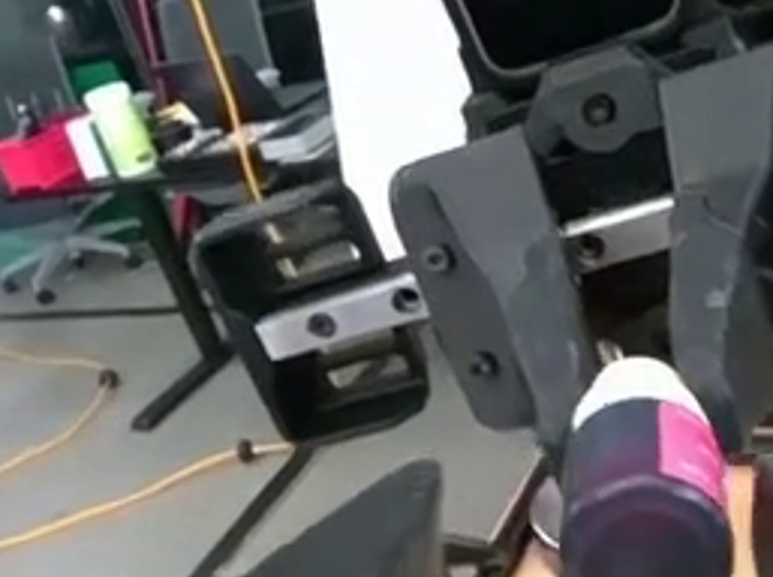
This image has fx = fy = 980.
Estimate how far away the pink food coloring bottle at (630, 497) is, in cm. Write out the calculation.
Physical span ≈ 1.7 cm
Edge pixels: (563, 497), (729, 497)
Span in the image = 729 − 563 = 166 px
Depth = focal length × physical span ÷ span in the image = 980 × 1.7 ÷ 166 = 10.0 cm
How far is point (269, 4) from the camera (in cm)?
384.6
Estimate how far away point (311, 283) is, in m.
0.225
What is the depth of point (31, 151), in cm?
270.1
